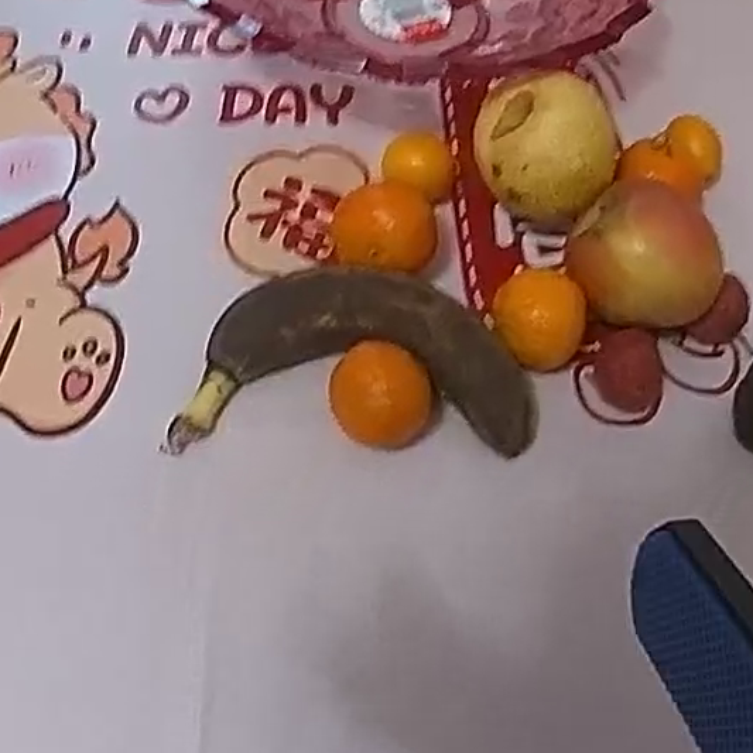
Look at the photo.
**Question:** need width of the tangerine at (376, 392)
I need it in centimeters. Leave out the unit.
**Answer:** 4.1

**Question:** From this vantage point, how far off is the tangerine at (376, 392) in centimeters? Leave out the unit.
**Answer:** 31.9

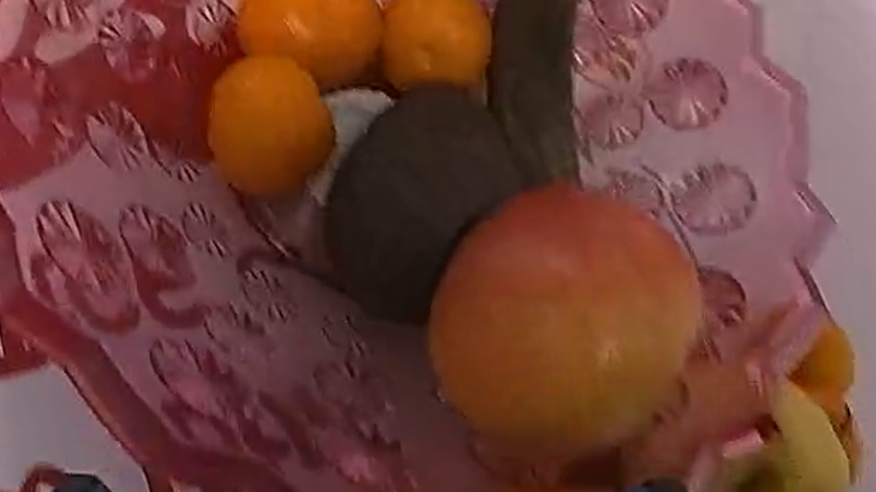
**Question:** need width of the red apple at (564, 314)
I need it in centimeters. Leave out the unit.
**Answer:** 6.1

**Question:** From this vantage point, how far off is the red apple at (564, 314) in centimeters? Leave out the unit.
**Answer:** 18.5

